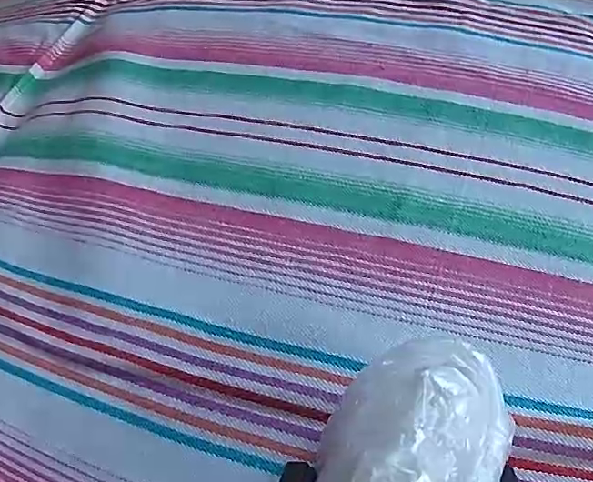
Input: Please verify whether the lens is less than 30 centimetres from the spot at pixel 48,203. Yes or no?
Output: Yes
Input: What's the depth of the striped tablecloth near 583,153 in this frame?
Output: 16.9 centimetres.
